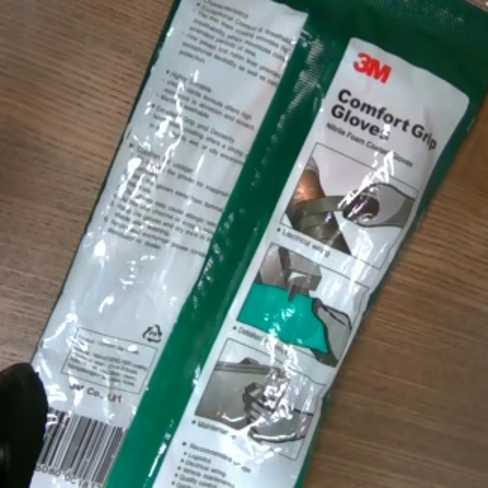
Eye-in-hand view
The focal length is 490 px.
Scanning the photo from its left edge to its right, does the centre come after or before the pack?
before

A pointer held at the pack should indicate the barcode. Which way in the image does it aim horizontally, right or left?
left

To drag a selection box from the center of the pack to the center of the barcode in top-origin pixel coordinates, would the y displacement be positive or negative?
positive

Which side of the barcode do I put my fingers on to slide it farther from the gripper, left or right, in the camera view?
right

